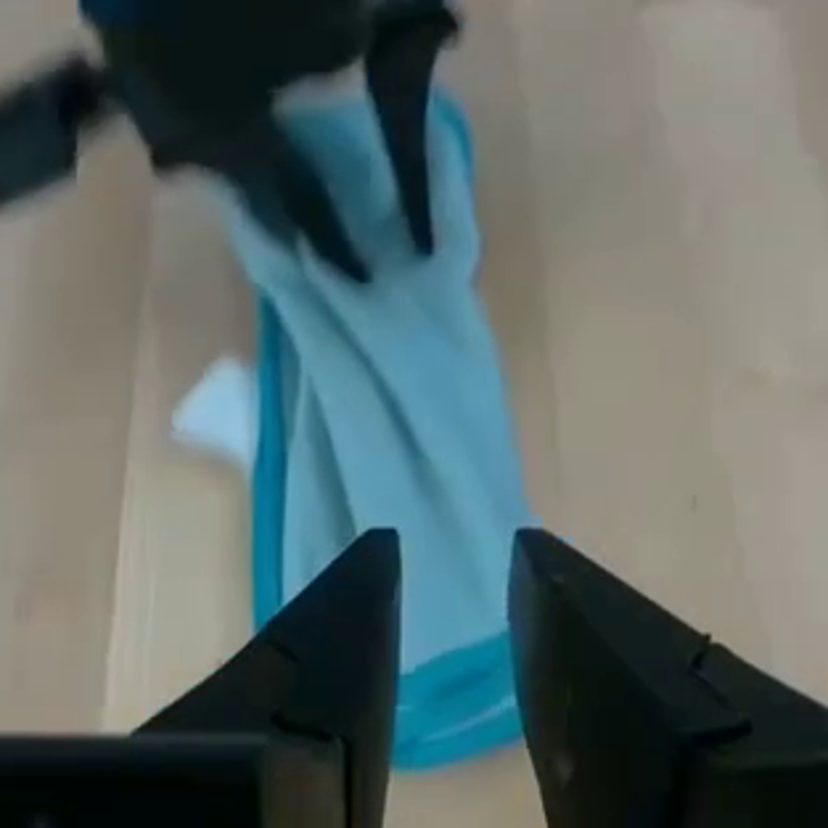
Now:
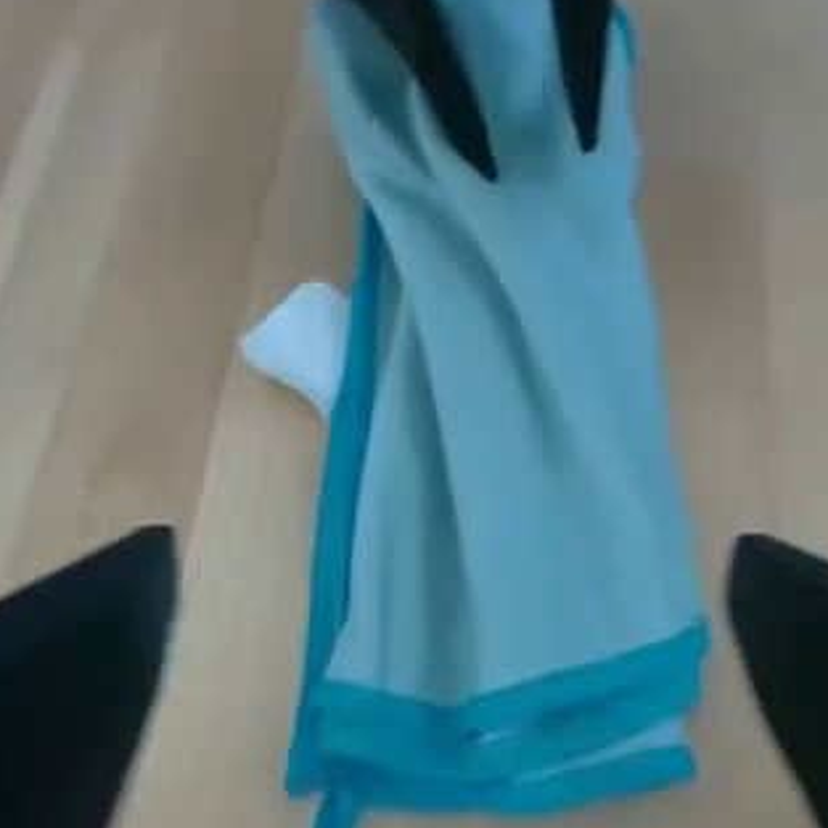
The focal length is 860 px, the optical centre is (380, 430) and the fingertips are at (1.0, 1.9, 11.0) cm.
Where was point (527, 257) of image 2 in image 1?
[396, 341]
